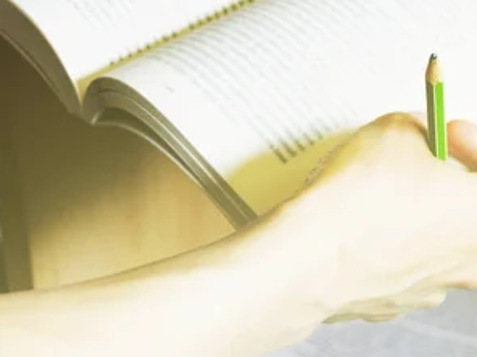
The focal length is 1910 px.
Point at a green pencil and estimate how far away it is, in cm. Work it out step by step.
Position in the image: (435, 108)
Edge pixels: (432, 53), (440, 160)
Span in the image = √((440 − 432)² + (160 − 53)²) = 107 px
True span ≈ 4.3 cm
Distance from the camera = focal length × true span ÷ span in the image = 1910 × 4.3 ÷ 107 = 76.8 cm
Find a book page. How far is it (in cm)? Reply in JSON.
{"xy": [384, 44], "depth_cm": 82.2}
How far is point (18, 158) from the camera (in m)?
0.984
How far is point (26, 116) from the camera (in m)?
0.978
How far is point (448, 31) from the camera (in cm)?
83.2
